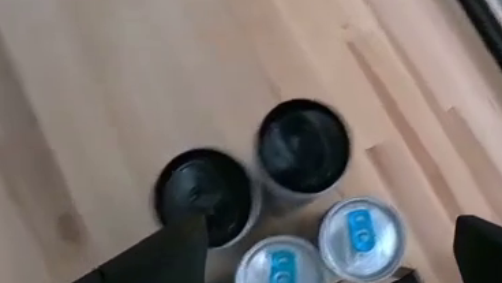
Input: Along the approach axis, how far is the can at (281,271) ahead of the jaws? (in millimeters)
Output: 117mm
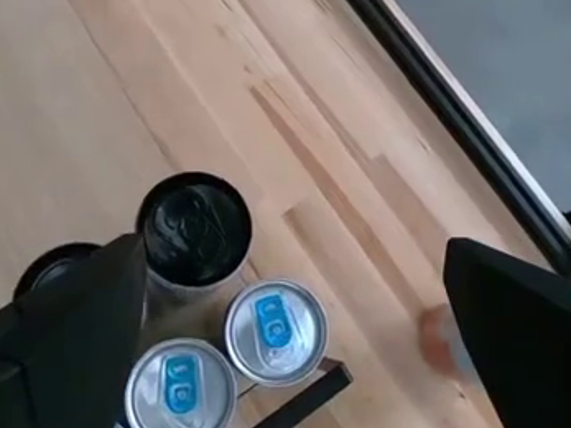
Input: Along the approach axis, how far is the can at (275,326) ahead of the jaws? (in millimeters)
Output: 122mm
